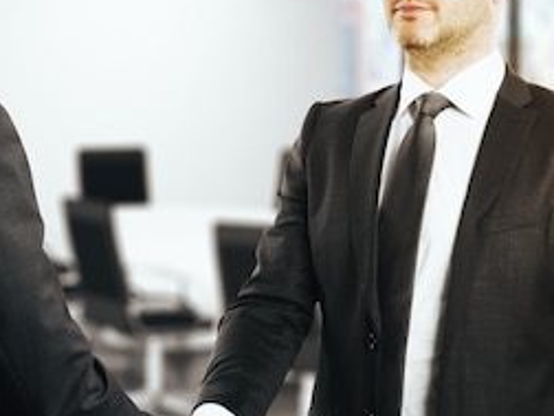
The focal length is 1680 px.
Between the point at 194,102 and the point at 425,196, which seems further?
the point at 194,102

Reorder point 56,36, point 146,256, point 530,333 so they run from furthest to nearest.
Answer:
point 56,36 > point 146,256 > point 530,333

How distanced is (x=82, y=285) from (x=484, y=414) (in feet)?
16.8

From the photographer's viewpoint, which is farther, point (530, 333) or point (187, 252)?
point (187, 252)

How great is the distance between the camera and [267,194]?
13314 millimetres

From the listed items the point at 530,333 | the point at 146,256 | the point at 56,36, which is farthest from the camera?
the point at 56,36

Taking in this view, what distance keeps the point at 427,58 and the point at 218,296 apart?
4877mm

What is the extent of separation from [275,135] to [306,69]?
1.92 feet

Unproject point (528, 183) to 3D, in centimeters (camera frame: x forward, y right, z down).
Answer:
(218, 33, -3)

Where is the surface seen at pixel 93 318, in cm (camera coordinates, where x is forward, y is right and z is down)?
(712, -77, 46)

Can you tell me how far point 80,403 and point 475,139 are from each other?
0.72 metres

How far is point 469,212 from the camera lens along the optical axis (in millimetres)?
2187

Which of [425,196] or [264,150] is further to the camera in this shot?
[264,150]

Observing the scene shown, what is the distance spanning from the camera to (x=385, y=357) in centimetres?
222

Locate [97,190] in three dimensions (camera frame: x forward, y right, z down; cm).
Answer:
(998, -106, -10)

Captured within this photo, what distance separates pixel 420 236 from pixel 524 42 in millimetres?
9229

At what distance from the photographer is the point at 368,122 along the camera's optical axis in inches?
93.4

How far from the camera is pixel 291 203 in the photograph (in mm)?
2459

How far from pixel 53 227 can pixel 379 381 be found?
10392mm

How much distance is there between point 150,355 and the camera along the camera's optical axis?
7.36 m

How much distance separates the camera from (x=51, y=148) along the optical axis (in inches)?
480

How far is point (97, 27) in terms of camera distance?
12311mm

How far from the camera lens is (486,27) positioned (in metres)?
2.29
